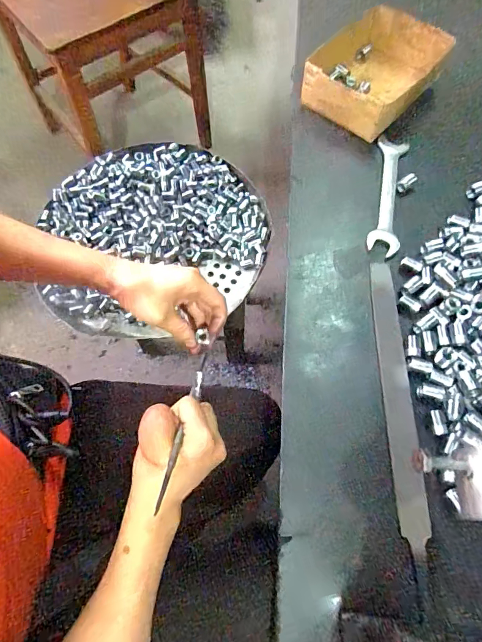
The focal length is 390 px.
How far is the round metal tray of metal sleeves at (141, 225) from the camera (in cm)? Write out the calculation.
Edges: (37, 225), (271, 226)
Actual size across the view: about 39.2 cm
Size in the image = sqrt((271 - 37)^2 + (226 - 225)^2) = 234 px
Distance = focal length * actual size / size in the image = 390 * 39.2 / 234 = 65.3 cm
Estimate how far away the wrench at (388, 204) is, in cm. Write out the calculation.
Edges: (397, 144), (386, 259)
Actual size across the view: about 13.1 cm
Size in the image = sqrt((397 - 386)^2 + (259 - 144)^2) = 116 px
Distance = focal length * actual size / size in the image = 390 * 13.1 / 116 = 44.0 cm
